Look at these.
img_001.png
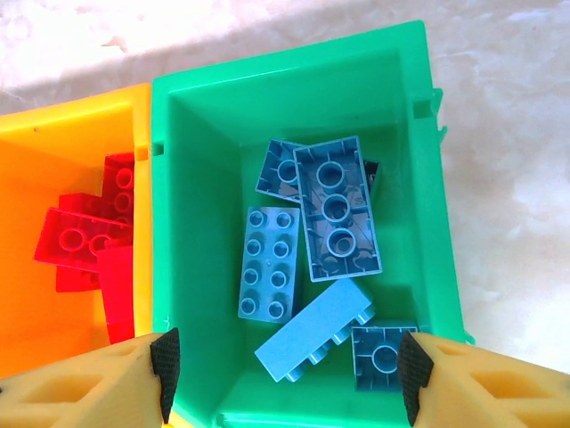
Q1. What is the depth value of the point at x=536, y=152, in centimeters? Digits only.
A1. 18.1

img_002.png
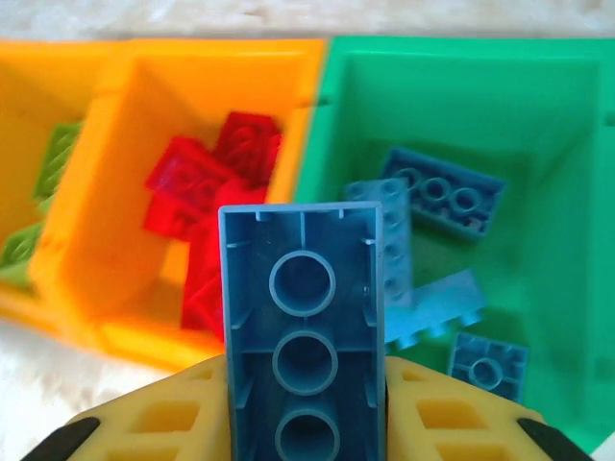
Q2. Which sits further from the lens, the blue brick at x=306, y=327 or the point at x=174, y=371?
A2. point at x=174, y=371

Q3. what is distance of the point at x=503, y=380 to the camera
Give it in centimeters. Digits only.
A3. 17.2

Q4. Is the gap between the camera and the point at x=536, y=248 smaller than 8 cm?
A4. nope

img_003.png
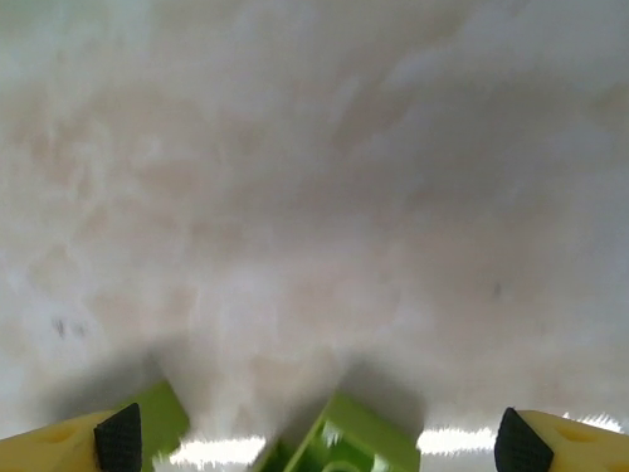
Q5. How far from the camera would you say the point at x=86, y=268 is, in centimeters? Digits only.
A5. 18.0

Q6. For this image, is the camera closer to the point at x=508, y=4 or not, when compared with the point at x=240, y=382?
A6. yep

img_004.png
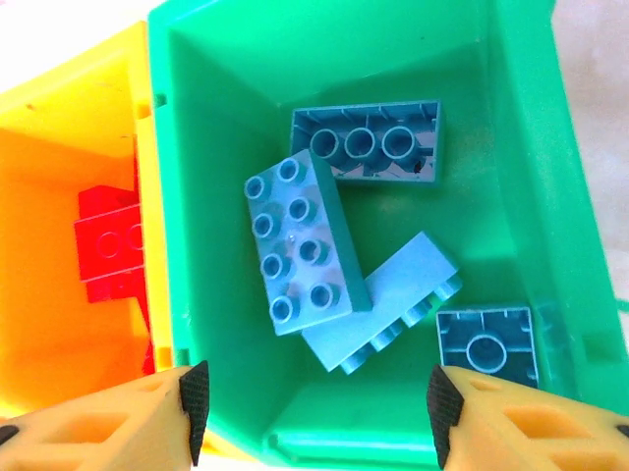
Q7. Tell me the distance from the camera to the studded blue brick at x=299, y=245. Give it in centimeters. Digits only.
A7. 13.8

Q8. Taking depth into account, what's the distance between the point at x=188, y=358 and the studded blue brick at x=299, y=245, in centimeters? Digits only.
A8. 5.3

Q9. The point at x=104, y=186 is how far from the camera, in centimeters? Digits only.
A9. 21.5

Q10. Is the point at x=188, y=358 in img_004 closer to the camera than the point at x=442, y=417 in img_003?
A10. yep

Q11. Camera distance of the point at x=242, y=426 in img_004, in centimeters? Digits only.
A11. 13.7

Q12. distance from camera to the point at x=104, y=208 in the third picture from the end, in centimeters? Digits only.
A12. 20.6

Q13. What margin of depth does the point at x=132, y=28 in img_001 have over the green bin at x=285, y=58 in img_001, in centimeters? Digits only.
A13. 12.9

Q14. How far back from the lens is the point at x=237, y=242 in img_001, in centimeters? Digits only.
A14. 21.3

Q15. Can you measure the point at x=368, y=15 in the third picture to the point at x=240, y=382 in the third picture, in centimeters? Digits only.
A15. 12.4

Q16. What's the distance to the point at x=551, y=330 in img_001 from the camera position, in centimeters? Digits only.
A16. 17.2

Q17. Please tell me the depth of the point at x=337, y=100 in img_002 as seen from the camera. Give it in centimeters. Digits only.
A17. 17.0

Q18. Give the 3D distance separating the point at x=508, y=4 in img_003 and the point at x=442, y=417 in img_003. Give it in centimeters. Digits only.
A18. 12.1

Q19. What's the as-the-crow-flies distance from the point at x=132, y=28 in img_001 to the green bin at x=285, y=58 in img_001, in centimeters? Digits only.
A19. 19.5

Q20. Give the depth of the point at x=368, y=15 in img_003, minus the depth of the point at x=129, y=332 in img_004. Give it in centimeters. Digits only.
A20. -9.3

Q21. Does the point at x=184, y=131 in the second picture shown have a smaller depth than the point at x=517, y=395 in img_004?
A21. nope

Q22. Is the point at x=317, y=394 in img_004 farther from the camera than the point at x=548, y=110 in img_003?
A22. yep

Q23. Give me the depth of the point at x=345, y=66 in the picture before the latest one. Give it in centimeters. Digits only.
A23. 15.0

